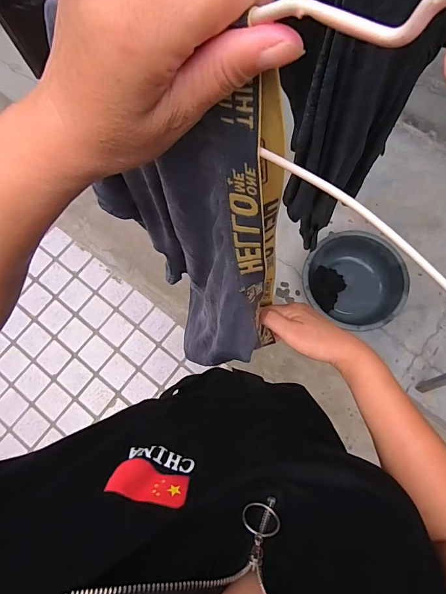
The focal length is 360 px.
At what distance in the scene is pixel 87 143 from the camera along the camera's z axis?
0.17 m

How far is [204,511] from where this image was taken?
221 mm

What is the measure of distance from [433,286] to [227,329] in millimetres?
1195

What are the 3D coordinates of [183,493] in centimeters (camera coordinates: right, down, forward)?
(-2.5, 12.5, 23.0)

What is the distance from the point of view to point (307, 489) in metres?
0.26

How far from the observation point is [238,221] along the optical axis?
0.26 meters

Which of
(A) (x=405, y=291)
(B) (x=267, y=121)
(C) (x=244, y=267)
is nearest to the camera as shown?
(B) (x=267, y=121)

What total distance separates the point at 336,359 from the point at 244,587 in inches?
10.05

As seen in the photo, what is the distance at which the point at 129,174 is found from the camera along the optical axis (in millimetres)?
342

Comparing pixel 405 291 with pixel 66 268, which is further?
pixel 66 268

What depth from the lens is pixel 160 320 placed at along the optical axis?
4.948 ft

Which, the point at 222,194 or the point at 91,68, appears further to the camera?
the point at 222,194

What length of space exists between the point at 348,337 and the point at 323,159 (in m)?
0.25

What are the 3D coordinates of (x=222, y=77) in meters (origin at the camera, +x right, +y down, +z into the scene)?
(0.000, -0.087, 0.145)

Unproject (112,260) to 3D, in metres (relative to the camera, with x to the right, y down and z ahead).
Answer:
(-0.469, -0.154, 1.577)

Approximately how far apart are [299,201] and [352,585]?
0.49m

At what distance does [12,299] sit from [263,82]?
225 millimetres

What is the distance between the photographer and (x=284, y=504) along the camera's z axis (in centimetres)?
24.2

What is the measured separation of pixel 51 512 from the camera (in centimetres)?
20.1

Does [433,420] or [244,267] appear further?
[433,420]

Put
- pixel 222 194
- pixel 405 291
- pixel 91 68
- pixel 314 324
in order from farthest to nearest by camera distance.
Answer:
pixel 405 291, pixel 314 324, pixel 222 194, pixel 91 68

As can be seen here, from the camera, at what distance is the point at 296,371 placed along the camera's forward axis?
4.586ft

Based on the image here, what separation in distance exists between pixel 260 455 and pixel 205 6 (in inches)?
10.54
